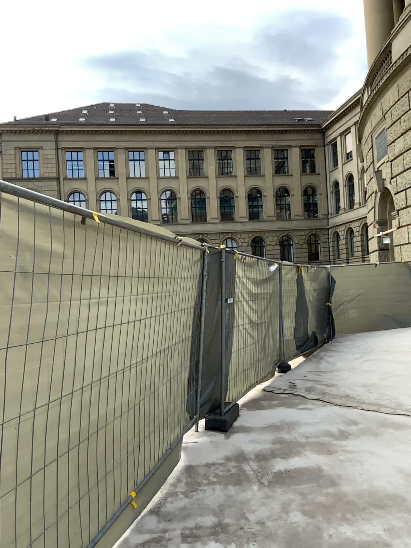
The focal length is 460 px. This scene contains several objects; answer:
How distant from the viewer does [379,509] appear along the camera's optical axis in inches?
121

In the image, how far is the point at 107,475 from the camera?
2.75m

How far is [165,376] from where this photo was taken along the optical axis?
3.85 m

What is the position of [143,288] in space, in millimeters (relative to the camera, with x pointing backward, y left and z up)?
(-3211, 442, -116)

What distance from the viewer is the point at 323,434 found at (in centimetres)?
462

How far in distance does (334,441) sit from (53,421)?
3147 mm

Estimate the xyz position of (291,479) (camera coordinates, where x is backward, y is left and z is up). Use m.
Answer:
(-3.57, -0.66, -1.62)

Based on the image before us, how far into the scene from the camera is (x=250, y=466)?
3.84m

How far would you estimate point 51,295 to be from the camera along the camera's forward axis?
6.89 feet

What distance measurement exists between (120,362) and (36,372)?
0.89 meters

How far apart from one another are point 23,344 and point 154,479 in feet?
6.88

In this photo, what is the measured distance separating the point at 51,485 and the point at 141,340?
48.4 inches

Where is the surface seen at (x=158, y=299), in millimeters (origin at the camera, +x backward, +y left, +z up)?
(-3566, 374, -213)

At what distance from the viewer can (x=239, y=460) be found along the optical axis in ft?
13.1

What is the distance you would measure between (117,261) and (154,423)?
1511 mm

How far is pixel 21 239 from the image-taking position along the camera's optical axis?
6.29 feet

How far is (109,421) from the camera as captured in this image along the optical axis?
2.75m
